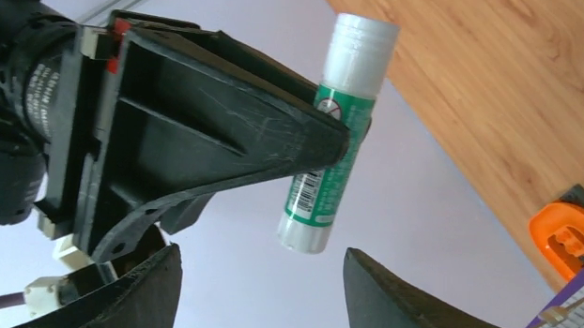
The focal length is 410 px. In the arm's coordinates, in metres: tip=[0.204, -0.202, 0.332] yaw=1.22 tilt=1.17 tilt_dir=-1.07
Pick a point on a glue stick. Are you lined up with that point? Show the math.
Glue stick: at (365, 37)
Spot straight below the gripper: (291, 235)
Gap right in the image: about -0.043 m (measured parallel to the ground, though from here the point appears right of the landing spot)
Gap up in the image: about 0.026 m
Image right, in the arm's axes = (cos(yaw), sin(yaw)) = (cos(1.22), sin(1.22)) = (0.344, 0.939)
Image up, in the arm's axes = (-sin(yaw), cos(yaw)) = (-0.939, 0.344)
Move = gap right * image right + gap up * image up = -0.043 * (0.344, 0.939) + 0.026 * (-0.939, 0.344) = (-0.039, -0.031) m
Goal = tip + move = (0.204, -0.202) + (-0.039, -0.031) = (0.165, -0.233) m
Distance to move = sqrt((-0.039)^2 + (-0.031)^2) = 0.050 m
Lined up (within 0.02 m)? 0.050 >= 0.02, so no
